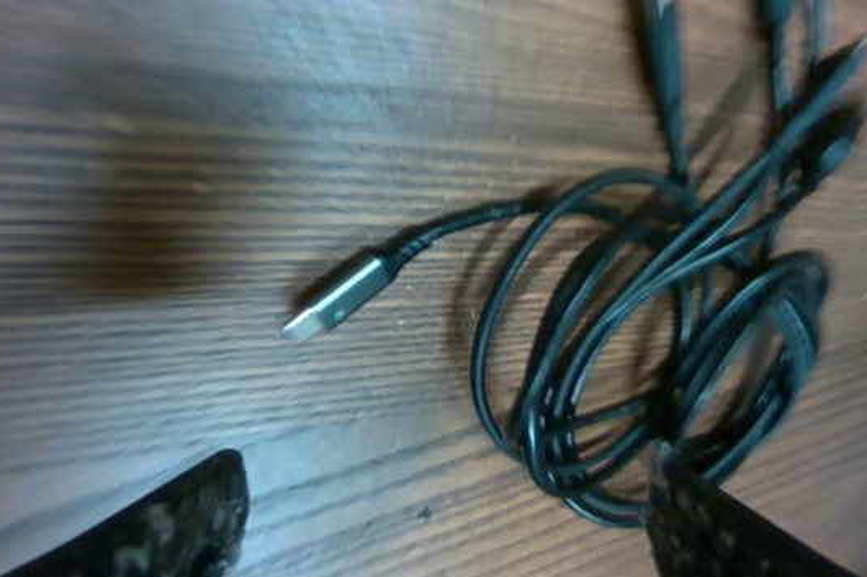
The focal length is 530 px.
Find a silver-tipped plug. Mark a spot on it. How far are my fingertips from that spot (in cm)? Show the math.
Where the fingertips would meet: pixel (450, 482), depth ≈ 9.5 cm
Silver-tipped plug: pixel (365, 275), depth ≈ 14.1 cm
Ahead = object depth - fingertip depth = 14.1 - 9.5 = 4.6 cm
Right of the fingertips ≈ -2.3 cm
Down from the fingertips ≈ -3.9 cm
Total distance = √(ahead² + right² + down²) = √(4.6² + (-2.3)² + (-3.9)²) = 6.5 cm
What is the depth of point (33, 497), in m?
0.127
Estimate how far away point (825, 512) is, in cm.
27.4
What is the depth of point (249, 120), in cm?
12.3
